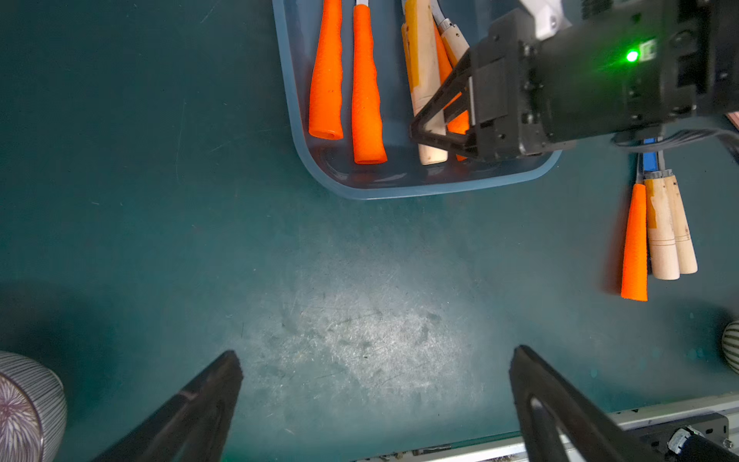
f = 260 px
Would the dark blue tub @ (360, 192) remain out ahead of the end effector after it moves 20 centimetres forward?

no

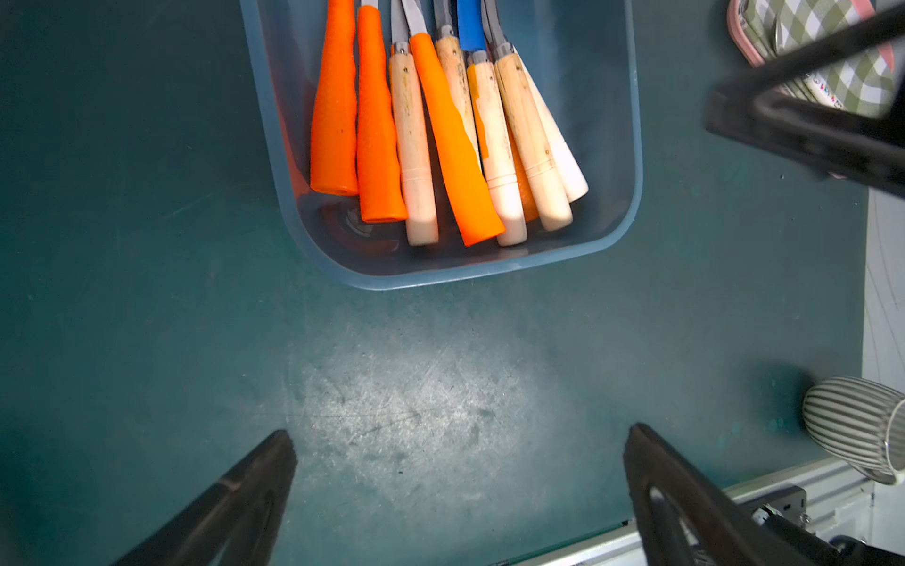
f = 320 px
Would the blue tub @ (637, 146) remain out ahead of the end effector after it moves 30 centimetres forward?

no

